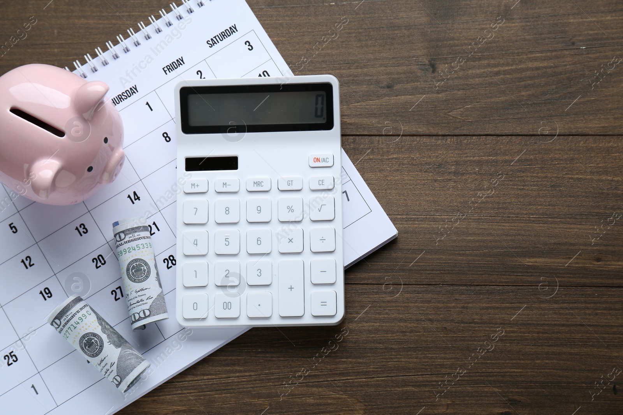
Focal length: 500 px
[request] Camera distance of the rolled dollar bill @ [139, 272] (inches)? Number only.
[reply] 12.2
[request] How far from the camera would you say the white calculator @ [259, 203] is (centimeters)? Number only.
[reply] 31.4
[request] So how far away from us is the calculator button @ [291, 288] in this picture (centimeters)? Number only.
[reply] 31.0
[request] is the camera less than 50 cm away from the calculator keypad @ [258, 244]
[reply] yes
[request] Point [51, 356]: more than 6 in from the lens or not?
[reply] yes
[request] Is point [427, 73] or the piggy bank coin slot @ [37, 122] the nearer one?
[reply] piggy bank coin slot @ [37, 122]
